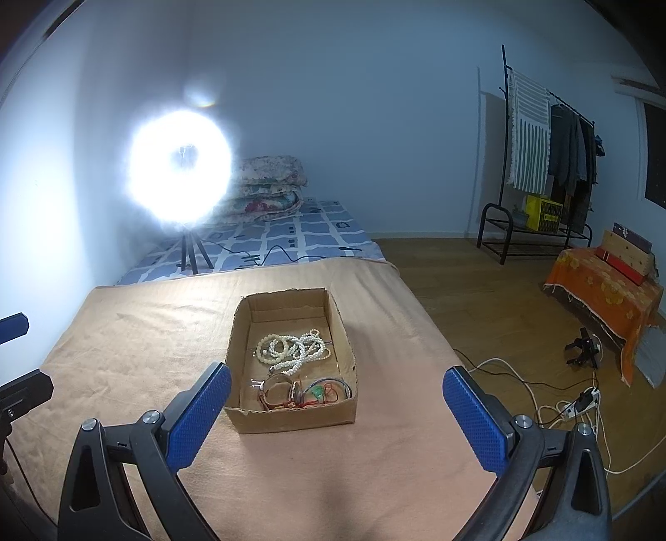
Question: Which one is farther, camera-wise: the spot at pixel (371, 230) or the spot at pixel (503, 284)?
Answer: The spot at pixel (371, 230)

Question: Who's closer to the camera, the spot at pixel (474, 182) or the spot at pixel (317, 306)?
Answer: The spot at pixel (317, 306)

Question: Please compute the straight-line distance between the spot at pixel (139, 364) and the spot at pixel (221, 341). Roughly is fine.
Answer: 185 millimetres

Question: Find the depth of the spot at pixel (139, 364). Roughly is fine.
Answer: 377 millimetres

